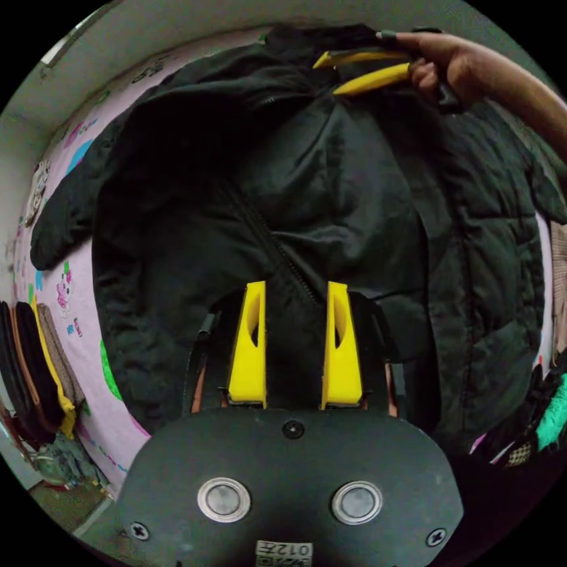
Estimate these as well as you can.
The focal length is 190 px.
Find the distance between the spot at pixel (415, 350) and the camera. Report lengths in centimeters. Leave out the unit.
12.9

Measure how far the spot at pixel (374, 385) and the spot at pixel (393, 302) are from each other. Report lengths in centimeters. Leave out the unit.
8.9

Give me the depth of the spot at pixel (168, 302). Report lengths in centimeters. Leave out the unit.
14.5

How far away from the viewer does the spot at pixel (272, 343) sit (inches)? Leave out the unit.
5.6

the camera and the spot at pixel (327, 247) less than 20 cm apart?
yes

